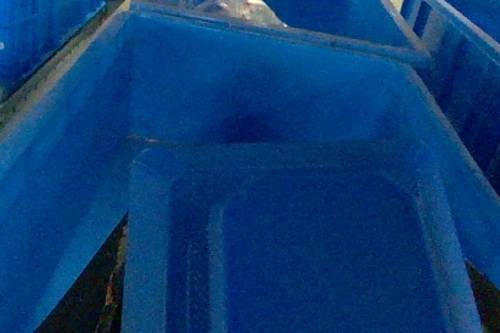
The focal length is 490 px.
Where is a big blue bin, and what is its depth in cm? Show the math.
Pixel: (337, 291)
Edge pixels: (128, 264), (462, 264)
Span in the image = 462 - 128 = 334 px
True span ≈ 4.4 cm
Distance = focal length × true span / span in the image = 490 × 4.4 / 334 = 6.5 cm
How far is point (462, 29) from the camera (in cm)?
67.3
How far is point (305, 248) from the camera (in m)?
0.06
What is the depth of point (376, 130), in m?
0.54
